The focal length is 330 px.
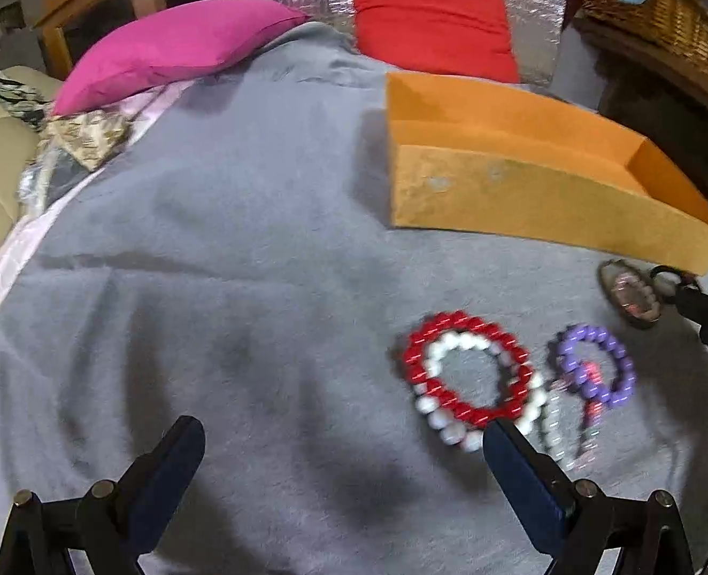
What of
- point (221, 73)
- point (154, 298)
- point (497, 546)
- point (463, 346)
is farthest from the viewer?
point (221, 73)

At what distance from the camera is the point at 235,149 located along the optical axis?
1.043 ft

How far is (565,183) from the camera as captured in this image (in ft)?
0.56

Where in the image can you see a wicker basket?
(661, 12)

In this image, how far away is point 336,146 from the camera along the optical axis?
30.7 cm

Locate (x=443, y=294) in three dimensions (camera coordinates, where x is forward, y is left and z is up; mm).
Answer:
(186, -52, -3)

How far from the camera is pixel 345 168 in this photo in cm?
27.9

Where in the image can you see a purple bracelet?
(600, 363)

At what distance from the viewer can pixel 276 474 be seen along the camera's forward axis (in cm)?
12.6

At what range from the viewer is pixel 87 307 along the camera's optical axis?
0.19 m

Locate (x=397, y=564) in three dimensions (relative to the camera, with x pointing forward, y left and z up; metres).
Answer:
(0.100, -0.020, -0.115)

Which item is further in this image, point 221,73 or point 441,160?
point 221,73

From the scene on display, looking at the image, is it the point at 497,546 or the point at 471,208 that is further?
the point at 471,208

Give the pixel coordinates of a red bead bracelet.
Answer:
[466, 365]

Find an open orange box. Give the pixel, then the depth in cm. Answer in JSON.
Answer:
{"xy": [530, 193], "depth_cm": 18.4}

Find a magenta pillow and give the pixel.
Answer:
(171, 48)

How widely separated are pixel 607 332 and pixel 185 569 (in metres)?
0.27

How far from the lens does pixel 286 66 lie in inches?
17.49

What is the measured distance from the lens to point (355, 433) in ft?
0.45

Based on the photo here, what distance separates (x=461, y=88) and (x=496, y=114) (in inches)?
2.01

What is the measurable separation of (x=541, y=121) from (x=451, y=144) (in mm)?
136

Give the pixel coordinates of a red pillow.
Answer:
[432, 21]

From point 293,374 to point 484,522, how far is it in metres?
0.12
